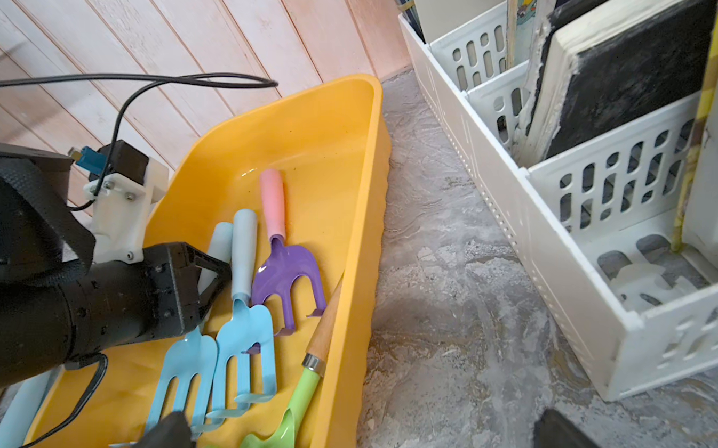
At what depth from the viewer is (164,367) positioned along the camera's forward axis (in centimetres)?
32.0

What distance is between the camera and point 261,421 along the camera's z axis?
26.3 centimetres

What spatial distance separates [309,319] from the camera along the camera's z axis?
0.977 feet

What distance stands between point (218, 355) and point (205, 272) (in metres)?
0.067

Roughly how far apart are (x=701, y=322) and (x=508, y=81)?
16.3 centimetres

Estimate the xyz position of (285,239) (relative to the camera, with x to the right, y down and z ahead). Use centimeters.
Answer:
(-7.4, 1.5, 35.9)

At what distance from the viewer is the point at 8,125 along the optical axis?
0.557 m

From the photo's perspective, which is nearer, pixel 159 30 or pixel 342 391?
pixel 342 391

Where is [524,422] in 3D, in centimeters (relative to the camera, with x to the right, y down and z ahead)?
(9.2, 10.4, 19.7)

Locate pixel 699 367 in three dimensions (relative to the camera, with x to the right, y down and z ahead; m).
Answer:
(0.170, 0.067, 0.174)

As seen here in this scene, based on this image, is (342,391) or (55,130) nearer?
(342,391)

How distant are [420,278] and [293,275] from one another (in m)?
0.116

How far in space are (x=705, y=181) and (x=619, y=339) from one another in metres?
0.089

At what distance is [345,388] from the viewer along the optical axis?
0.194 meters

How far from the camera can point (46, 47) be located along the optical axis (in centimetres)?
48.4

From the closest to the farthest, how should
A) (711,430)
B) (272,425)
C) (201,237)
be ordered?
(711,430) → (272,425) → (201,237)

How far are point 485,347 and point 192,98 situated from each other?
50.9 cm

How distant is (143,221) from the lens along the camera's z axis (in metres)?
0.281

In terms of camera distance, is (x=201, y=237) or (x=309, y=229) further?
(x=201, y=237)

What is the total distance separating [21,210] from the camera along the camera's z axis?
190mm

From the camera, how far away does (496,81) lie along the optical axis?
234 millimetres

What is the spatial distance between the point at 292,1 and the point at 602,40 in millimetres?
403

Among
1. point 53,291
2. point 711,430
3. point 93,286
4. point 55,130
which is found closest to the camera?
point 711,430
